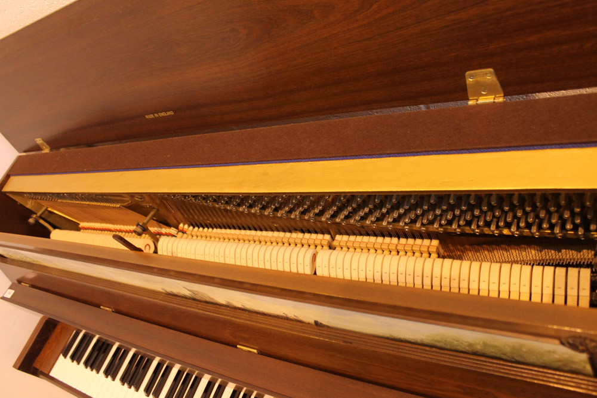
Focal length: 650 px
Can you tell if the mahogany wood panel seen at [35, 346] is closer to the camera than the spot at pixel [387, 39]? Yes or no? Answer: no
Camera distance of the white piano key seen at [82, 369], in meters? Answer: 1.375 m
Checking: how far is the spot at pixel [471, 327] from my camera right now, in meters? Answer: 0.822 m
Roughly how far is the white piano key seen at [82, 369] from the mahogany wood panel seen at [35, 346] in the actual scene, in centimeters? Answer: 15.2 cm
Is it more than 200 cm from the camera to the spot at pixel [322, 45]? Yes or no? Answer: no
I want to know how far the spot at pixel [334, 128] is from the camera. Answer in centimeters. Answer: 95.0 cm
